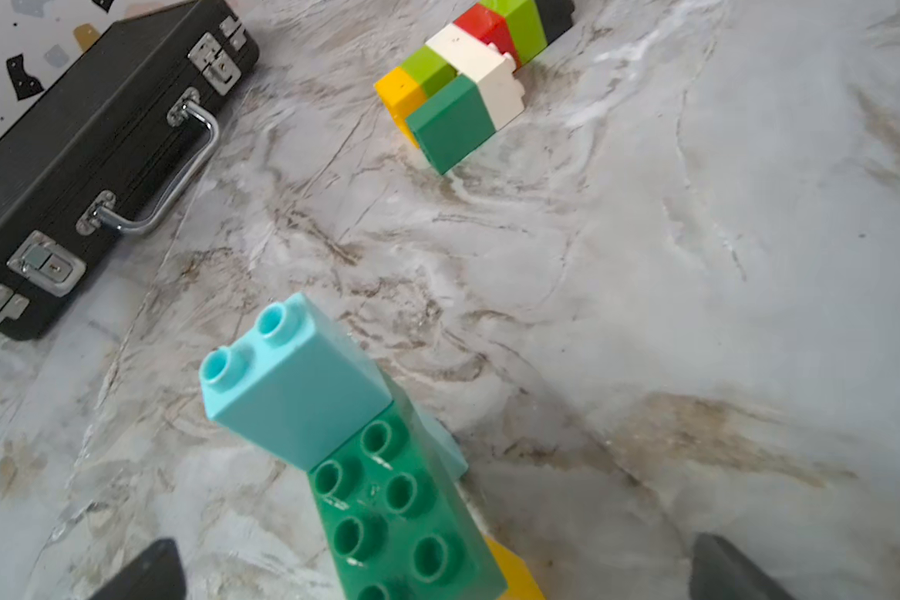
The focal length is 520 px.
(1) In a mirrored copy of this image, which would be further left, the dark green leg seen at column 452, row 119 or the metal handle seen at column 213, row 130?
1: the dark green leg
2: the metal handle
Solution: 1
(2) If the dark green leg seen at column 452, row 119 tows the metal handle seen at column 213, row 130 behind it, which way is the pair heading in the image, left or right?
1: right
2: left
Solution: 1
